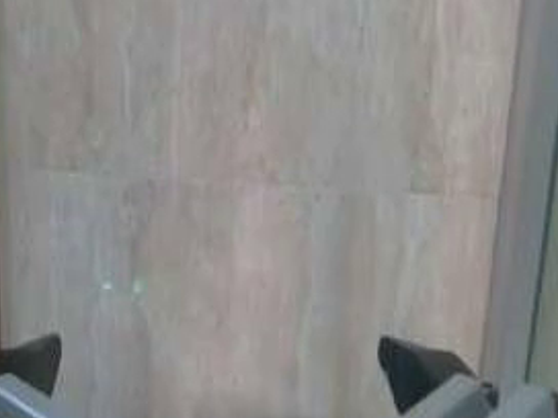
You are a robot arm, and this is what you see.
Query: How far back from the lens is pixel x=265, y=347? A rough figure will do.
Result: approx. 0.68 m
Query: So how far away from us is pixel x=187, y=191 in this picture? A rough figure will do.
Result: approx. 0.64 m
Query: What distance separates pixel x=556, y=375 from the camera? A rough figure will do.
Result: approx. 0.65 m
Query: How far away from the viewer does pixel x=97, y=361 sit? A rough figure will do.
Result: approx. 0.67 m
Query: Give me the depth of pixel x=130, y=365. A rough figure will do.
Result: approx. 0.67 m
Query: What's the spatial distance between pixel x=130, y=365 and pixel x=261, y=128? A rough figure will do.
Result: approx. 0.23 m
